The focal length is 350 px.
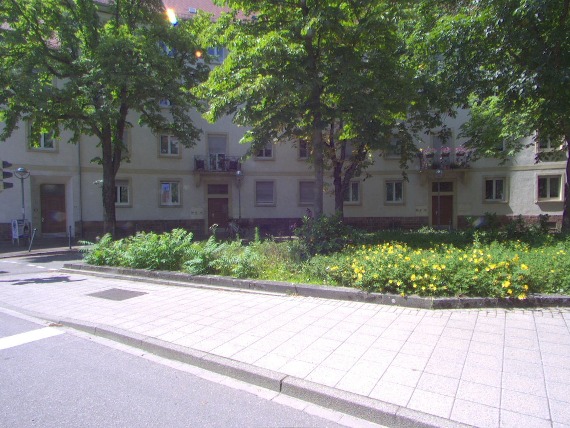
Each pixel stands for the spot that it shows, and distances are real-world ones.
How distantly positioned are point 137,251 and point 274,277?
431 cm

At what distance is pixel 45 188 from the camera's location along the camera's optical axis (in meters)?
20.5

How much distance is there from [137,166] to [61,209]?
4985 mm

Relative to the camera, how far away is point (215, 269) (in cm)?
772

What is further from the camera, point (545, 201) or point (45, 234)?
point (545, 201)

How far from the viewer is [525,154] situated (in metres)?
22.3

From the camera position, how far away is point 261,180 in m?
24.0

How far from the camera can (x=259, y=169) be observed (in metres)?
23.9

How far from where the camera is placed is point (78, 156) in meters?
20.6

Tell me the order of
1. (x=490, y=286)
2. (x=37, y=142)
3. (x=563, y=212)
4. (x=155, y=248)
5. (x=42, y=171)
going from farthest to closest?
(x=563, y=212), (x=42, y=171), (x=37, y=142), (x=155, y=248), (x=490, y=286)

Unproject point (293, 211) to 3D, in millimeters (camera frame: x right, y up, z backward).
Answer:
(598, 157, -24245)

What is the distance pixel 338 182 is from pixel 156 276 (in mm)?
14576

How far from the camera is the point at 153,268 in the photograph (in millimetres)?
8525

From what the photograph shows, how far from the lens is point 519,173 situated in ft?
73.4

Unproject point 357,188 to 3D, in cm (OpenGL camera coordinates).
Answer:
(513, 173, -2489)

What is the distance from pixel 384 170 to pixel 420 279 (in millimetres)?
20172

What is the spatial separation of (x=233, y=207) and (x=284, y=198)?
3.61 metres

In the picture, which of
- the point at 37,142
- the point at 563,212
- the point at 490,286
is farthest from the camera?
the point at 563,212

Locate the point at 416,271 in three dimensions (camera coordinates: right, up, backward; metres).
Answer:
(1.96, -0.82, -5.18)

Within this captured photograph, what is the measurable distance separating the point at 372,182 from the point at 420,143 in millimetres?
4079

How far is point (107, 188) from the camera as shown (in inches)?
706

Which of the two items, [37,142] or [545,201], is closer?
[37,142]

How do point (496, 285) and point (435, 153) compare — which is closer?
point (496, 285)
